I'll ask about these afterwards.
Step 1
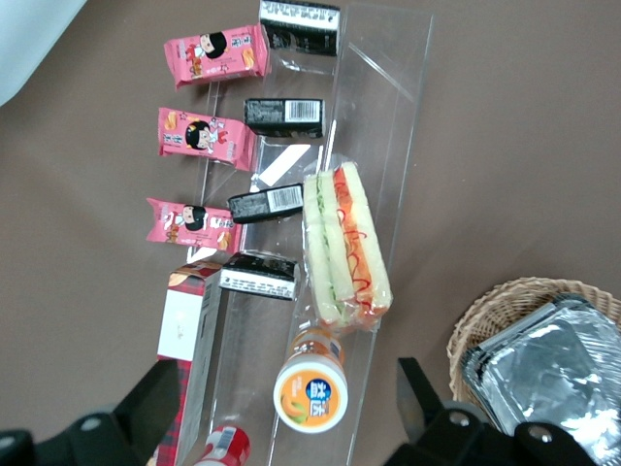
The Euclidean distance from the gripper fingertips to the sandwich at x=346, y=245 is 5.2 inches.
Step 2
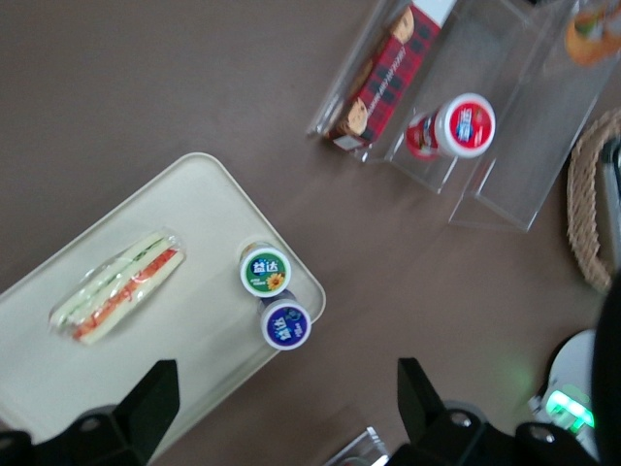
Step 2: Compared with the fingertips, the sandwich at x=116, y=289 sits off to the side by 7.9 inches to the left.
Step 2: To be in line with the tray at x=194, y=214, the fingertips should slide 5.5 inches to the left.
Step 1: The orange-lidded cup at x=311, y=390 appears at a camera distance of 10.6 inches.
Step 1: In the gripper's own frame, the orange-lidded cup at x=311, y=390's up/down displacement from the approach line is 3.0 inches down.
